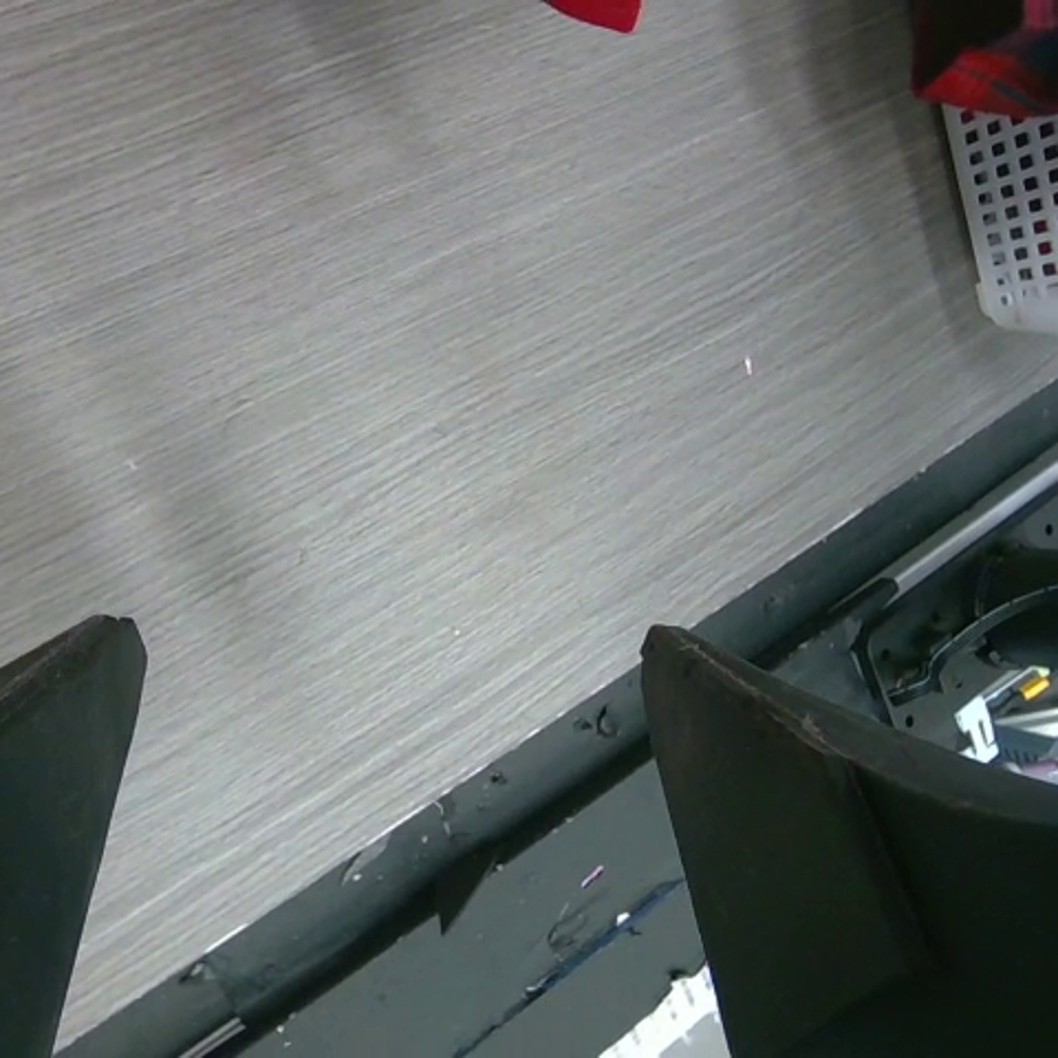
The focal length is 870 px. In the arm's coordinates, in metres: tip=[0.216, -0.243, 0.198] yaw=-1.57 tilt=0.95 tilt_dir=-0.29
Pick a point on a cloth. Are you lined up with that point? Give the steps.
Cloth: at (995, 56)
Spot straight below the gripper: (211, 591)
Gap right in the image ≈ 0.290 m
Gap up in the image ≈ 0.210 m
Image right, in the arm's axes = (cos(yaw), sin(yaw)) = (cos(-1.57), sin(-1.57)) = (0.001, -1.000)
Image up, in the arm's axes = (-sin(yaw), cos(yaw)) = (1.000, 0.001)
Move = gap right × image right + gap up × image up = 0.290 × (0.001, -1.000) + 0.210 × (1.000, 0.001) = (0.210, -0.290) m
New position = tip + move = (0.216, -0.243) + (0.210, -0.290) = (0.426, -0.533) m
Distance to move = √(0.210² + (-0.290)²) = 0.358 m
Lined up (within 0.02 m)? 0.358 ≥ 0.02, so no
